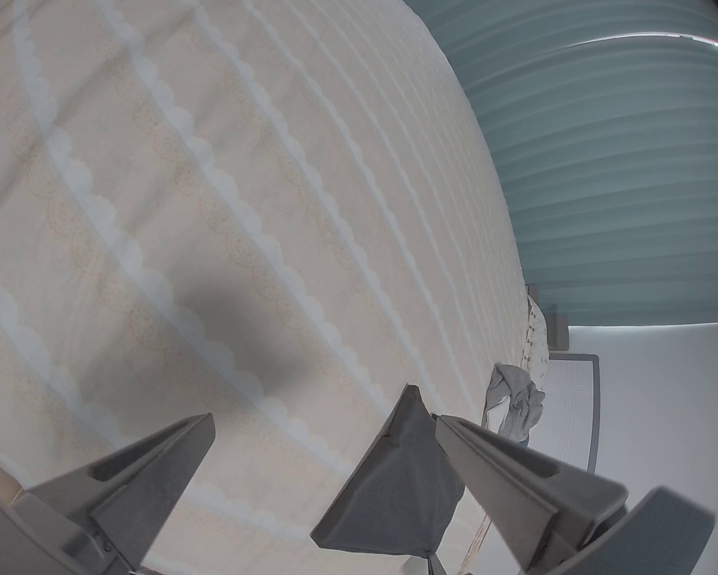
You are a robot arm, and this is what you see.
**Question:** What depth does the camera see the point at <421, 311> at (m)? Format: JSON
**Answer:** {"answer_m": 0.314}

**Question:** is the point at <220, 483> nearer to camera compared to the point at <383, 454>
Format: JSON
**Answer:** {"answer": true}

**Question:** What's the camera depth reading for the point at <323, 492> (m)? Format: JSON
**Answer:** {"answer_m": 0.176}

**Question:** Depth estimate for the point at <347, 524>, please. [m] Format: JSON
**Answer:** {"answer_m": 0.179}

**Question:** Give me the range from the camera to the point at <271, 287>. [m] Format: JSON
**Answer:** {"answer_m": 0.164}

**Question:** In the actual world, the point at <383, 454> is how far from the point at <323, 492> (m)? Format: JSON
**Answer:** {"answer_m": 0.073}

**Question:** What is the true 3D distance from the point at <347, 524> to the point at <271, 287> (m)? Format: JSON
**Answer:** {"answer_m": 0.244}

